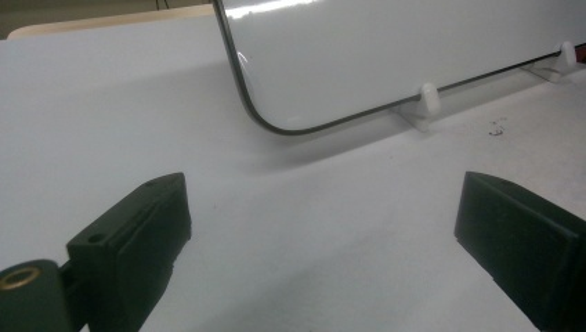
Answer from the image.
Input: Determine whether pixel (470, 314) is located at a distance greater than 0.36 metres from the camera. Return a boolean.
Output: False
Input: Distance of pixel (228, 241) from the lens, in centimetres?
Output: That's 17 centimetres.
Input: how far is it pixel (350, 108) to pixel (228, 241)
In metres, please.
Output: I'd say 0.11 metres.
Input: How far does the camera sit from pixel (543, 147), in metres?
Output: Looks like 0.23 metres.
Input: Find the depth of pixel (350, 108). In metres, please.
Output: Estimated at 0.19 metres.
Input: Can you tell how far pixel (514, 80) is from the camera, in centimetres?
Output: 30 centimetres.
